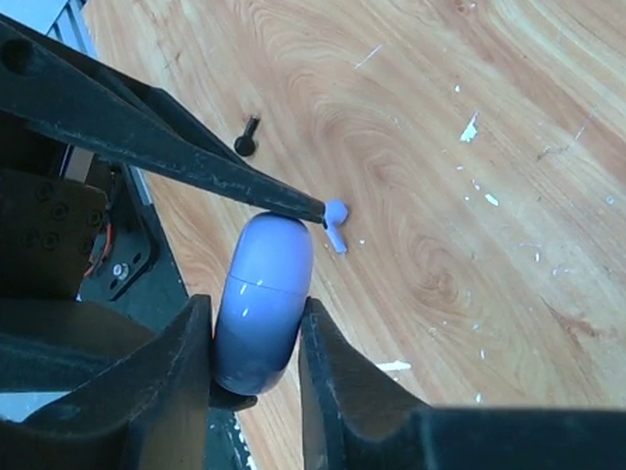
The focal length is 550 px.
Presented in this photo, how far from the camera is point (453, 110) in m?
0.314

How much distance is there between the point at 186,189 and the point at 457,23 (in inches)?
9.30

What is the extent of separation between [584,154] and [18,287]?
249 mm

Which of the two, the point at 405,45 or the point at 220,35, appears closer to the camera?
the point at 405,45

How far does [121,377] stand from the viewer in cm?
8.8

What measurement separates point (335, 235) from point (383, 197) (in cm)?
3.6

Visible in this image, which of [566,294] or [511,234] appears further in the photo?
[511,234]

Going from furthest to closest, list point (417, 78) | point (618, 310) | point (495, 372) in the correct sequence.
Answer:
point (417, 78) > point (495, 372) > point (618, 310)

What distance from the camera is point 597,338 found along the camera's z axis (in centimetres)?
24.7

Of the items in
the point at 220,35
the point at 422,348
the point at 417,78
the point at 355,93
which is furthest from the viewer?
the point at 220,35

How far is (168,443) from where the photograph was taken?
0.085 metres

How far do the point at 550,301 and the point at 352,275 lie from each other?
0.111m

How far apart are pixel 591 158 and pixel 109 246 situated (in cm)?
37.8

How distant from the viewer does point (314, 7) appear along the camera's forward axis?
398 mm

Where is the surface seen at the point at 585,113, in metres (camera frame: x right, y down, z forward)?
(0.132, -0.059, 0.271)

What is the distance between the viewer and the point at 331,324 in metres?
0.124

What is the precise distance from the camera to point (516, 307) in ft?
0.886

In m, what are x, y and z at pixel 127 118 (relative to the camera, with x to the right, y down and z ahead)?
(-0.044, -0.027, 0.126)

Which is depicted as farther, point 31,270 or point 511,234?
point 511,234

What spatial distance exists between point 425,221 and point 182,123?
17.4 centimetres

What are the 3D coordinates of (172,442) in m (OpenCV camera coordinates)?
(-0.023, 0.034, 0.089)

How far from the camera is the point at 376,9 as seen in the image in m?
0.363

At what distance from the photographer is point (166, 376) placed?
0.090 meters
